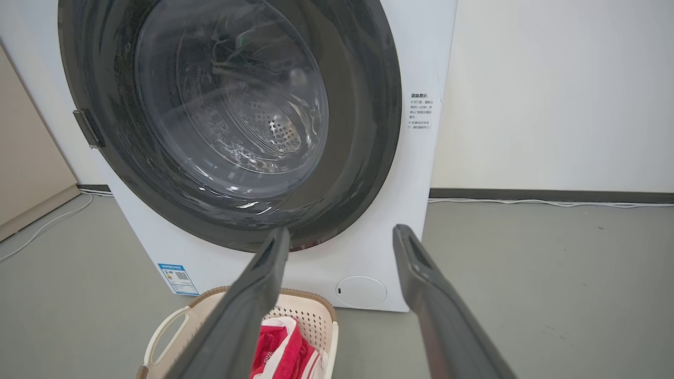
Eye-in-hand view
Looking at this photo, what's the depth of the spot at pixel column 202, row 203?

45.5 centimetres.

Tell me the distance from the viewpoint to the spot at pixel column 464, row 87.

67.9 centimetres.

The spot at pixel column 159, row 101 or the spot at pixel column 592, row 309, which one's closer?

The spot at pixel column 159, row 101.

